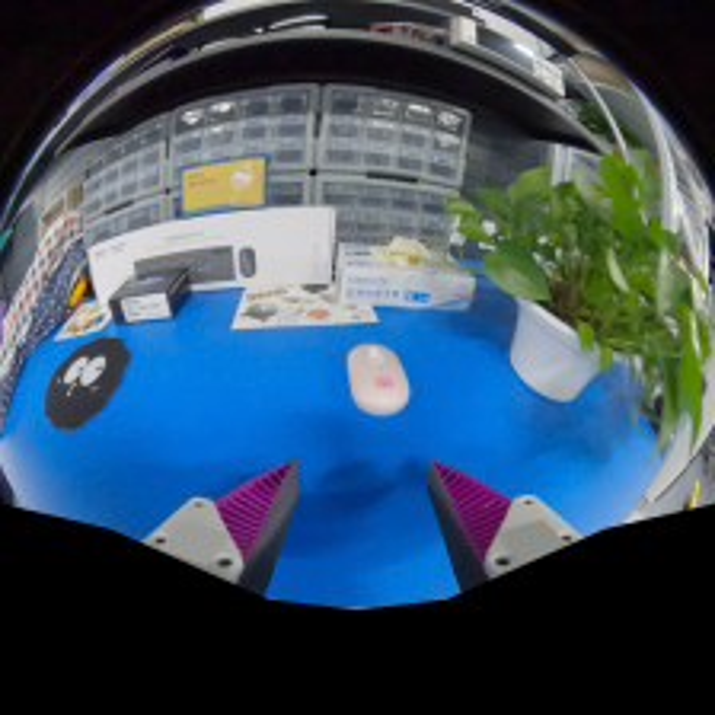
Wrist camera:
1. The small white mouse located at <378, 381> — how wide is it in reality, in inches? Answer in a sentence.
To fit around the small white mouse located at <378, 381>, the fingers should spread 2.1 in.
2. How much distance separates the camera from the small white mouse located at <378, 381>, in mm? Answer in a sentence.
From where the picture was taken, the small white mouse located at <378, 381> is about 262 mm away.
